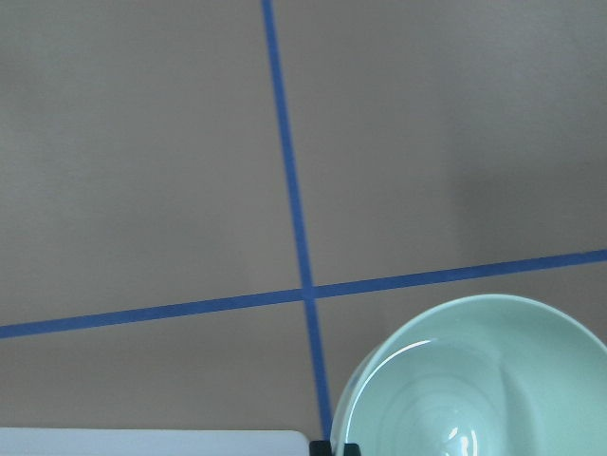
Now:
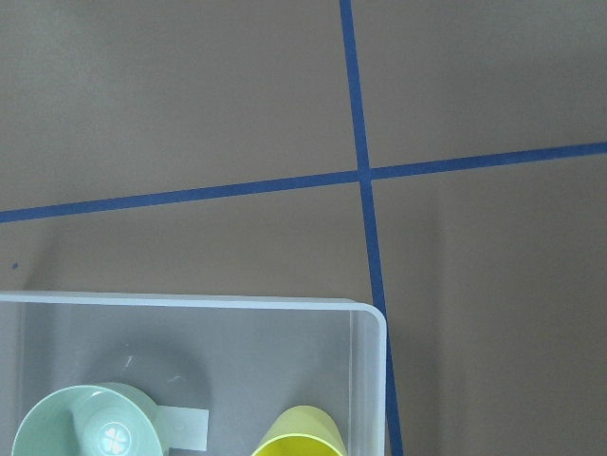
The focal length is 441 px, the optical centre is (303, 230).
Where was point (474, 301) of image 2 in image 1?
out of view
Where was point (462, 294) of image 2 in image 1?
out of view
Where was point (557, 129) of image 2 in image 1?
out of view
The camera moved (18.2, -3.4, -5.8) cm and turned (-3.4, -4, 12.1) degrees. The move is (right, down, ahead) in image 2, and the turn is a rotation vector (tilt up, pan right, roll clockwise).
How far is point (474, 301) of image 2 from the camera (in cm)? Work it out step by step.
In image 1: out of view, so can't triangulate
Depth by eye: about 35.9 cm
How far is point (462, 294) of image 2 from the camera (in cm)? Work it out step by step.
In image 1: out of view, so can't triangulate
Depth by eye: about 36.0 cm
